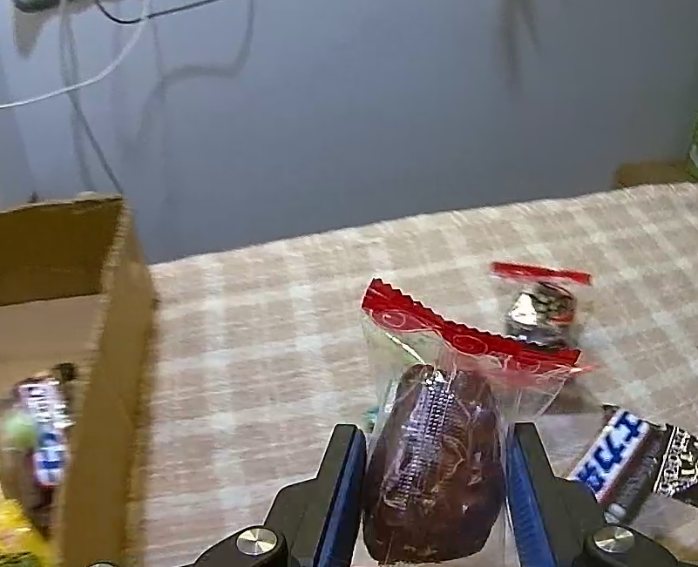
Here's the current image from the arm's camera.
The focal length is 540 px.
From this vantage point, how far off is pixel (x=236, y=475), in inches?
Approx. 8.4 inches.
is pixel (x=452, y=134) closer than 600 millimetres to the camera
No.
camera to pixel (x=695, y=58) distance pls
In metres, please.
Approx. 0.738 metres.
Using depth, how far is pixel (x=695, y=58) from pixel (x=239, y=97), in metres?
Approx. 0.764 metres.
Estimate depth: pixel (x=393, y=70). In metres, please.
Approx. 0.683 metres.
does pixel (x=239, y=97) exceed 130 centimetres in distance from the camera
No.
